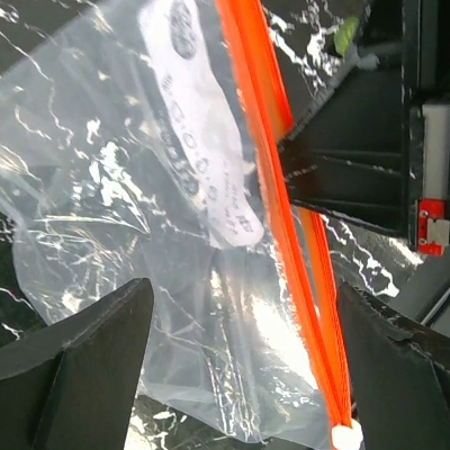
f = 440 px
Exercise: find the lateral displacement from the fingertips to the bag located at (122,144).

0.109 m left

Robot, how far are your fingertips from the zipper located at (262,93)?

0.082 m

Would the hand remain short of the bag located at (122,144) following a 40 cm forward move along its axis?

No

